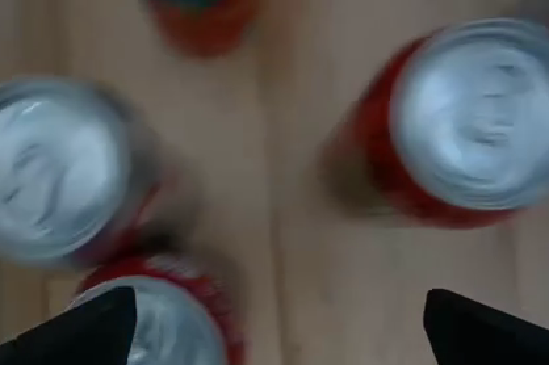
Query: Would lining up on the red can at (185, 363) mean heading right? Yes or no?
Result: No.
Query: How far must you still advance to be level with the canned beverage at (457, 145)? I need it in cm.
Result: About 2.6 centimetres.
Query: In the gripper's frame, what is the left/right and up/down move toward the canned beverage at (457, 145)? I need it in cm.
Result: Right by 5.0 centimetres, up by 3.8 centimetres.
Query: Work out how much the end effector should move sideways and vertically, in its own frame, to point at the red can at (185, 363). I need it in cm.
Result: Left by 2.8 centimetres, down by 2.2 centimetres.
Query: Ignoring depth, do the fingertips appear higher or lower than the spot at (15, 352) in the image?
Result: Higher.
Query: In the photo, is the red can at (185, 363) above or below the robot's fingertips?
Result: Below.
